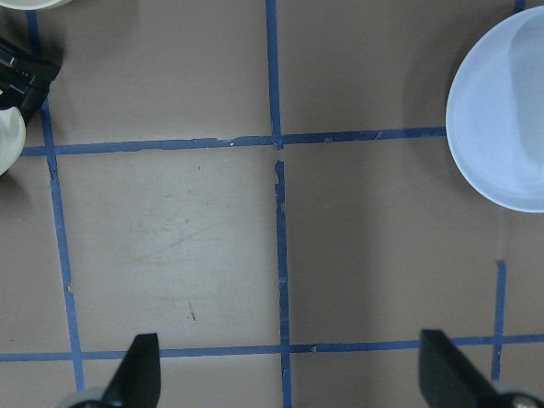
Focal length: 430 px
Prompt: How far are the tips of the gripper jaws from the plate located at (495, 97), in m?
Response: 0.388 m.

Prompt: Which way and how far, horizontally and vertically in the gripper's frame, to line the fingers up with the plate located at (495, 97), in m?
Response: 0.232 m to the right, then 0.118 m up.

